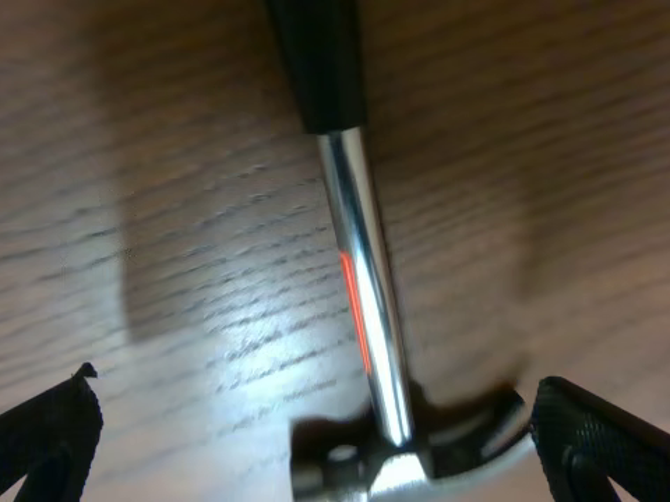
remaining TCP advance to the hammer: 0.012 m.
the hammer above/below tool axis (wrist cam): 0.026 m down.
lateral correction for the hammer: 0.016 m right.
